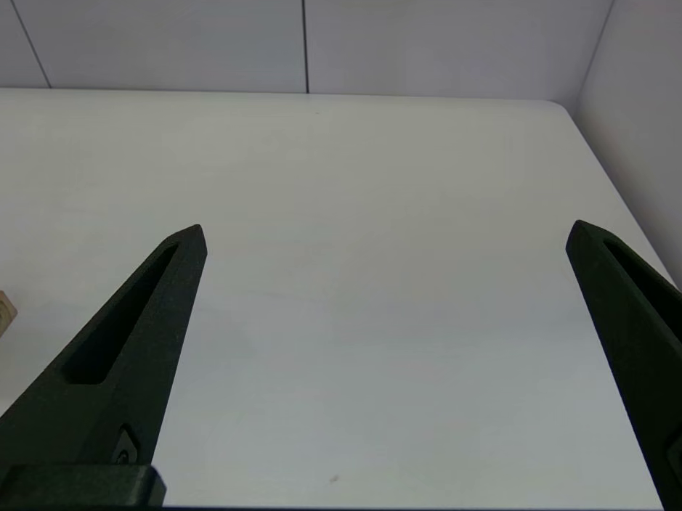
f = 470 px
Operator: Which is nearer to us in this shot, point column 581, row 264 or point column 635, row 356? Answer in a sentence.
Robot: Of point column 581, row 264 and point column 635, row 356, the shallower in depth is point column 635, row 356.
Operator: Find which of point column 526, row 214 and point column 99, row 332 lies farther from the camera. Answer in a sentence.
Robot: Checking point column 526, row 214 against point column 99, row 332, the farther from the camera turns out to be point column 526, row 214.
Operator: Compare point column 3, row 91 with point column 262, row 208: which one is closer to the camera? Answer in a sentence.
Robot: The nearer to the camera, of point column 3, row 91 and point column 262, row 208, is point column 262, row 208.
